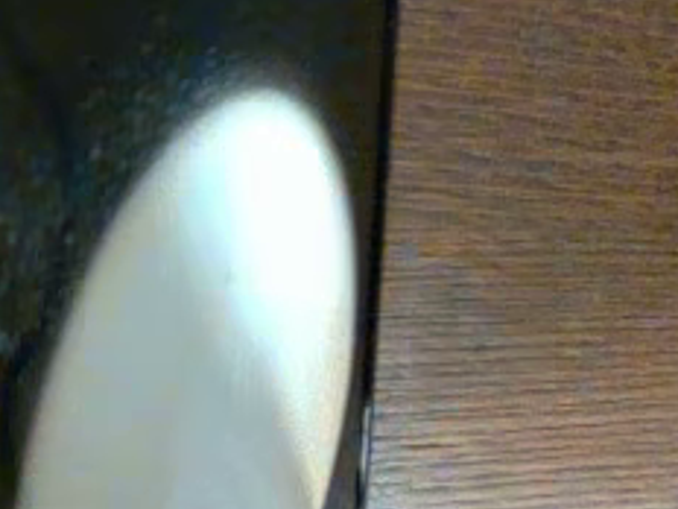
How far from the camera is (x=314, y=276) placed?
0.099 m

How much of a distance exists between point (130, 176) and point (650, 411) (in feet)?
0.290

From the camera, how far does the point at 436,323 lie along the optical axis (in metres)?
0.121

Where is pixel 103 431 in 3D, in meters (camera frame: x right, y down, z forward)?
(-0.023, 0.017, 0.089)

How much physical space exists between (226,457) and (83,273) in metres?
0.025

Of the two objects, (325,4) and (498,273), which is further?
(498,273)

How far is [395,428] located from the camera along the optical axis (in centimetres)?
12.4

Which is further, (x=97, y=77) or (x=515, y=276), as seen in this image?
(x=515, y=276)

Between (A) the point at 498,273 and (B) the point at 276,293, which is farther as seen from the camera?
(A) the point at 498,273

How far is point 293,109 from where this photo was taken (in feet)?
0.303

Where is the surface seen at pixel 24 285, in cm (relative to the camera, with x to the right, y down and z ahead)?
(-2.9, 0.3, 8.3)

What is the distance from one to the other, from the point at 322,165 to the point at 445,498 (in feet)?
0.188

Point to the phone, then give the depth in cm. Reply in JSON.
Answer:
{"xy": [94, 273], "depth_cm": 8.5}

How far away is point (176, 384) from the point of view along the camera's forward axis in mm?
92

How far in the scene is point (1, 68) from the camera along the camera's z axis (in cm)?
7.8

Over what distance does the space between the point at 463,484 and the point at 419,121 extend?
5.2 cm

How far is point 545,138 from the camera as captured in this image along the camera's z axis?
0.117 meters

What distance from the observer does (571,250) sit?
125 millimetres
